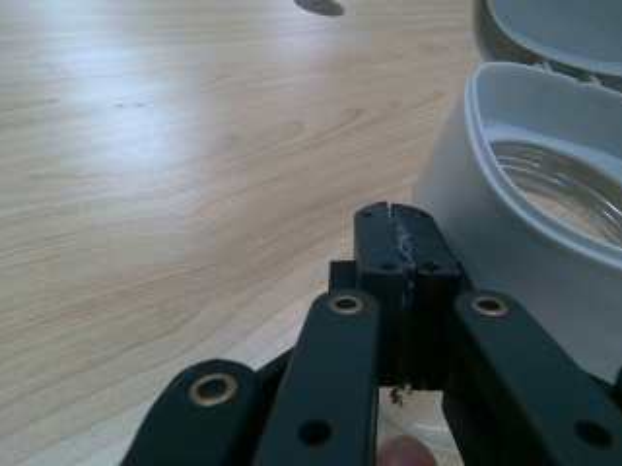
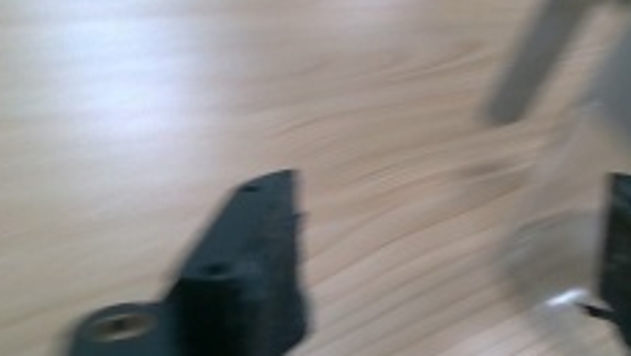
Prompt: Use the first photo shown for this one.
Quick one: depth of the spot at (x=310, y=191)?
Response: About 22.0 centimeters.

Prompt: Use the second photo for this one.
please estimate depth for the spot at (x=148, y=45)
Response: About 25.9 centimeters.

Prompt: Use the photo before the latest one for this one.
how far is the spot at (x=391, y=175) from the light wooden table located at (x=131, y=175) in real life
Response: 13.5 centimeters or so.

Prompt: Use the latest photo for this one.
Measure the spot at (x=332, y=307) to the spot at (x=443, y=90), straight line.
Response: roughly 14.3 centimeters

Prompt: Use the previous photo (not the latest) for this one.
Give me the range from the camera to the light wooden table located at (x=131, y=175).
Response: 20.5 centimeters from the camera.

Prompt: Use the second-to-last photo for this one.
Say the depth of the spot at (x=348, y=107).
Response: 28.4 centimeters.

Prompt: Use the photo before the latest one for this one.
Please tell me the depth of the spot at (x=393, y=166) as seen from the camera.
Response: Around 24.8 centimeters.

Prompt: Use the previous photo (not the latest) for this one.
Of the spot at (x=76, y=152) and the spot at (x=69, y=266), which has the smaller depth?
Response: Should be the spot at (x=69, y=266).

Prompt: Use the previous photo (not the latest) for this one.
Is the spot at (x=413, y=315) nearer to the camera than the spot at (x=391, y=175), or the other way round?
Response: The spot at (x=413, y=315) is the nearer one.

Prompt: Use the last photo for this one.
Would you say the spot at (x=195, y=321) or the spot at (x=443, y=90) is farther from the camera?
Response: The spot at (x=443, y=90) is the more distant one.

